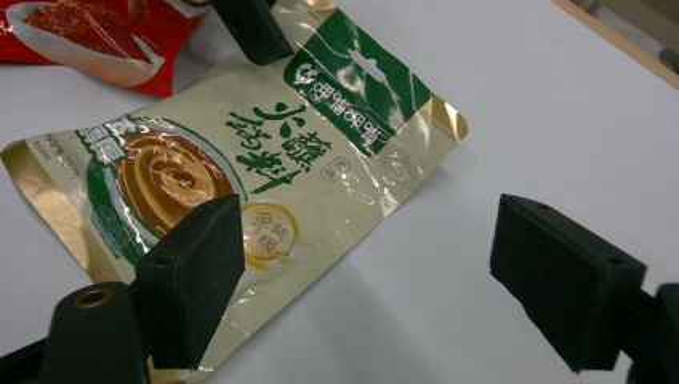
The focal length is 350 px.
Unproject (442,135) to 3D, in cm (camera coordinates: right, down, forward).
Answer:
(5.3, -2.9, 17.6)

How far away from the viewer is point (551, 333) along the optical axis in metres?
0.079

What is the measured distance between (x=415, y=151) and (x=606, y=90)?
0.694ft

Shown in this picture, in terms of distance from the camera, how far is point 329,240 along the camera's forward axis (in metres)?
0.154

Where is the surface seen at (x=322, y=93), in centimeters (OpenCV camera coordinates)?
(-0.9, -5.5, 19.3)

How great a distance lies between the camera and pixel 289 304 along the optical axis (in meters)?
0.138

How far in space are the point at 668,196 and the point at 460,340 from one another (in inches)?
7.51

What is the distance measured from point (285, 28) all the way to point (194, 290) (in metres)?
0.174

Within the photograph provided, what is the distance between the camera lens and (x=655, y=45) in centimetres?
140.7

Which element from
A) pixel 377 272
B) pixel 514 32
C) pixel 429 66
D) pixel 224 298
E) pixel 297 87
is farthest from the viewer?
pixel 514 32

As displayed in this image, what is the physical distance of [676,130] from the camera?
0.267 metres

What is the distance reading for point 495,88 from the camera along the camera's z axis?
9.72 inches

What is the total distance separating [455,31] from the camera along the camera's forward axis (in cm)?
27.8

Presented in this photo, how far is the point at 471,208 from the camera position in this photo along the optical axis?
18.4 centimetres

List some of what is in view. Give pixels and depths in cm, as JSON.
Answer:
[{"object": "pouch", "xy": [242, 160], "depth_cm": 15.5}, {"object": "red packet", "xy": [98, 32], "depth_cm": 16.9}]

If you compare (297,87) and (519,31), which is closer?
(297,87)

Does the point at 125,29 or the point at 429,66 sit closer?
the point at 125,29

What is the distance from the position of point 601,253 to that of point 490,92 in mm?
202
